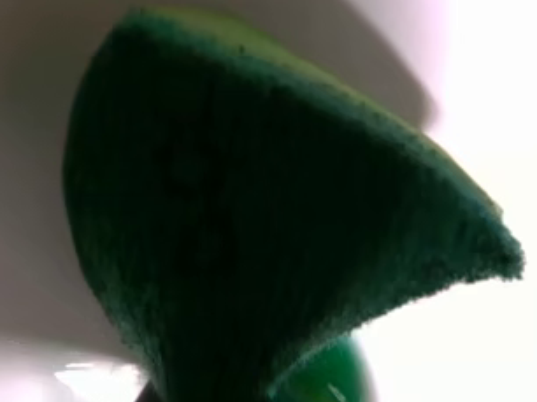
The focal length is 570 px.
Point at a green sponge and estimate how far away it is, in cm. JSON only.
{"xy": [276, 215], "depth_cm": 7.9}
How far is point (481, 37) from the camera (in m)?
0.104
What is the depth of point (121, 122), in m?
0.084
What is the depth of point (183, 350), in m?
0.078
